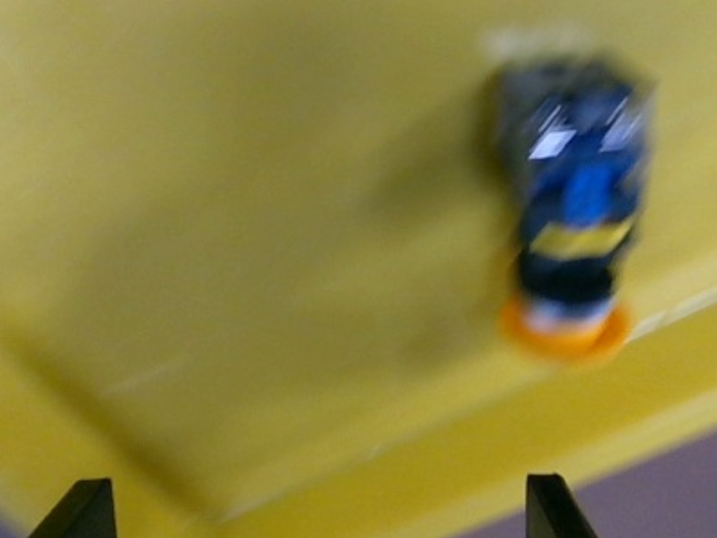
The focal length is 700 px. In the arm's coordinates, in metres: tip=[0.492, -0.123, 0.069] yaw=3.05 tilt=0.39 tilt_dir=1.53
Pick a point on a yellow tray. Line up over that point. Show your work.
Yellow tray: at (148, 212)
Going straight down, the gripper lands at: (326, 310)
Gap right in the image ≈ -0.052 m
Gap up in the image ≈ 0.037 m
Image right, in the arm's axes = (cos(yaw), sin(yaw)) = (cos(3.05), sin(3.05)) = (-0.996, 0.091)
Image up, in the arm's axes = (-sin(yaw), cos(yaw)) = (-0.091, -0.996)
Move = gap right × image right + gap up × image up = -0.052 × (-0.996, 0.091) + 0.037 × (-0.091, -0.996) = (0.048, -0.042) m
Goal = tip + move = (0.492, -0.123) + (0.048, -0.042) = (0.540, -0.165) m
Length of the move = √(0.048² + (-0.042)²) = 0.064 m
Lined up to begin with (within 0.02 m)? 0.064 ≥ 0.02, so no
